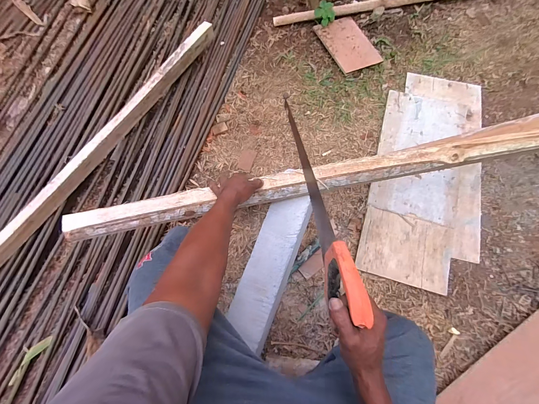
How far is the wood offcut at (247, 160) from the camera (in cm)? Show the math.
Edges: (250, 149), (242, 170)
Real size ≈ 8.6 cm
Size in pixels = sqrt((250 - 242)^2 + (170 - 149)^2) = 22 px
Focal length ≈ 250 px
Depth = focal length * real size / size in pixels = 250 * 8.6 / 22 = 97.7 cm
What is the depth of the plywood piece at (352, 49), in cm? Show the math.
Edges: (312, 27), (382, 61)
Real size ≈ 34.7 cm
Size in pixels = sqrt((382 - 312)^2 + (61 - 27)^2) = 78 px
Depth = focal length * real size / size in pixels = 250 * 34.7 / 78 = 111.2 cm
